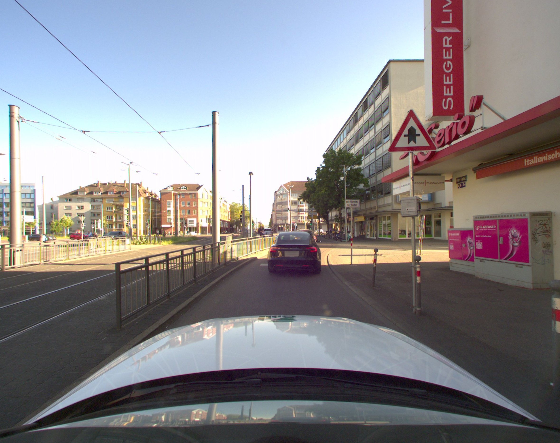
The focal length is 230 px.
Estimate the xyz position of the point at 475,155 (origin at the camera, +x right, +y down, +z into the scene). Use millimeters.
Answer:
(5174, -1731, 6305)

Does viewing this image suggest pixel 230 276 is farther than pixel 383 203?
No

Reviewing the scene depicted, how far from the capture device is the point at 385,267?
338 inches

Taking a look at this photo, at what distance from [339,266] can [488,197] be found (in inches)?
194

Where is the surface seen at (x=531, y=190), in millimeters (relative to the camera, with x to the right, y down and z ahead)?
(6095, -726, 5776)

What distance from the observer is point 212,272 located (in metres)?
7.34

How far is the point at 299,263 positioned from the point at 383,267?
3425mm

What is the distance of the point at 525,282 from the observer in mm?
5408

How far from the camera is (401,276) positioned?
6938 mm

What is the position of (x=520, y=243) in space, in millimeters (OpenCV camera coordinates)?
(5585, 515, 5495)

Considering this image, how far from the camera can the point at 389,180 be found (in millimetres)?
9238

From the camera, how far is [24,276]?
7.37 m

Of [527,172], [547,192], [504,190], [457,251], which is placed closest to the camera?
[547,192]

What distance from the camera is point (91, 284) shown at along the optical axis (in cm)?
605

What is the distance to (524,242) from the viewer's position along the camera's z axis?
5.42 m

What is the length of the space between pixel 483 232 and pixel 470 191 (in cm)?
169

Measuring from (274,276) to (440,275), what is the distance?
4889 millimetres

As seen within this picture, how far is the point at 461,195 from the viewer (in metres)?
7.78

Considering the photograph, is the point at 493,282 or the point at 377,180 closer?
the point at 493,282

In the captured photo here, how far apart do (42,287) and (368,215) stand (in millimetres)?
30603

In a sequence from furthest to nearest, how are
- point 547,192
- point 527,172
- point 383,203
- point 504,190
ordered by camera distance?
1. point 383,203
2. point 504,190
3. point 527,172
4. point 547,192

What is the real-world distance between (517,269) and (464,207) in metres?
2.66

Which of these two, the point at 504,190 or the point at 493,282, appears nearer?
the point at 493,282
